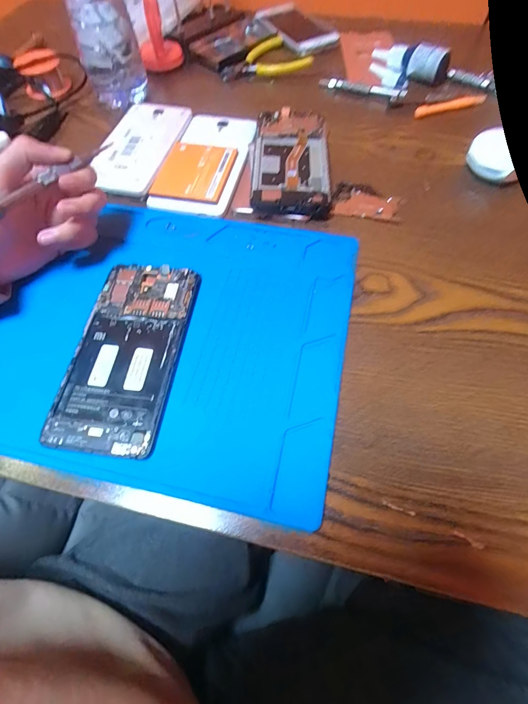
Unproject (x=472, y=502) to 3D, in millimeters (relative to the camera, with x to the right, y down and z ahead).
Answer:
(120, 87, 204)

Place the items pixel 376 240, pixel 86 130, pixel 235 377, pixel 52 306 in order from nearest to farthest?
pixel 235 377 → pixel 52 306 → pixel 376 240 → pixel 86 130

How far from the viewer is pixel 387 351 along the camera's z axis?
25.4cm

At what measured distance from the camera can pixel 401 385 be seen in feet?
0.793

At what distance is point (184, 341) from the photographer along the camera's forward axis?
25.6cm

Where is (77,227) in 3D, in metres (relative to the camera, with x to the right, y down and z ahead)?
(-0.141, -0.094, 0.268)

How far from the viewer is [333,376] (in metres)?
0.243

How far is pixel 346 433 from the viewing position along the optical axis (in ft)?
0.737

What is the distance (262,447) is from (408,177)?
0.971ft

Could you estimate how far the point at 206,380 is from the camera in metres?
0.242

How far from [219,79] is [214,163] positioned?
0.198 metres

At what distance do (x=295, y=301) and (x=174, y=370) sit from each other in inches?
4.12

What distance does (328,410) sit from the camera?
0.757ft

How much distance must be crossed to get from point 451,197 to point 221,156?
0.733 ft

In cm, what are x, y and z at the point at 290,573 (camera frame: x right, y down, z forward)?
(3.5, 29.9, 47.8)

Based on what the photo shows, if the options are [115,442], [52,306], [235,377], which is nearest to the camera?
[115,442]

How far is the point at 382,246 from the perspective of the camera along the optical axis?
298 mm

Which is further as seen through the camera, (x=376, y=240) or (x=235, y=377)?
(x=376, y=240)

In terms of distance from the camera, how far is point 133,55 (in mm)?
392

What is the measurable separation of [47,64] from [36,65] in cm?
1.3

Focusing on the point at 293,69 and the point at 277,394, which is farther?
the point at 293,69

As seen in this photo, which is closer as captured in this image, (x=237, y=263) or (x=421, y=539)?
(x=421, y=539)

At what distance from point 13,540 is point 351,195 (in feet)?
1.781
